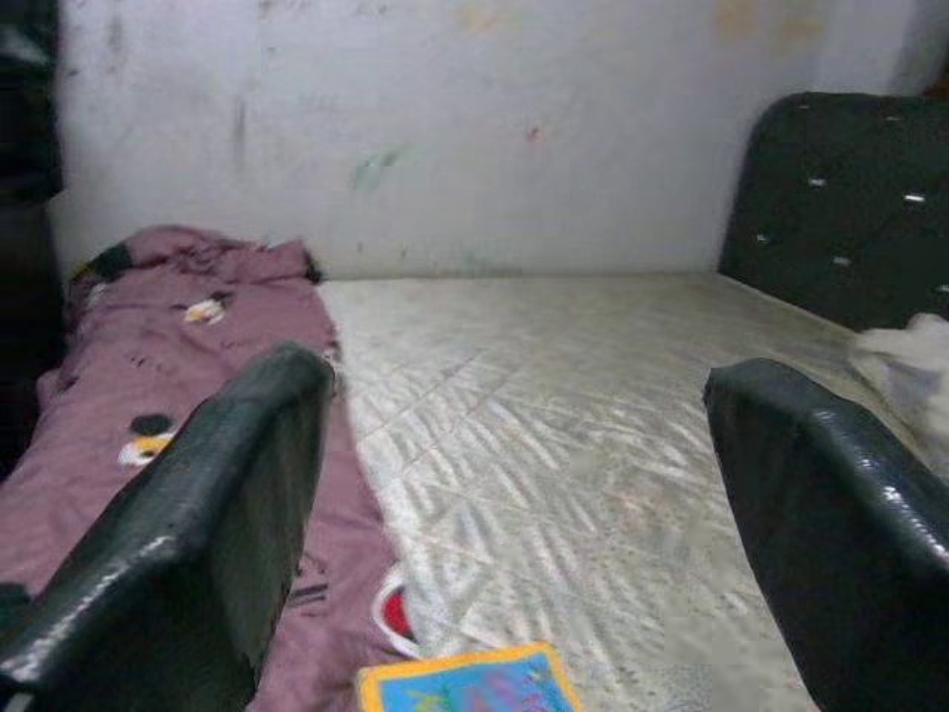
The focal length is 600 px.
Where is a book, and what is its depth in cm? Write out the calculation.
Pixel: (472, 684)
Edges: (358, 677), (565, 677)
Apparent span = 565 - 358 = 207 px
Real span ≈ 14.9 cm
Distance = focal length × real span / apparent span = 600 × 14.9 / 207 = 43.2 cm
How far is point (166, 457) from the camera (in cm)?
6.6
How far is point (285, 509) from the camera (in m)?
0.079
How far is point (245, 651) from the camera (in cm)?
7.1
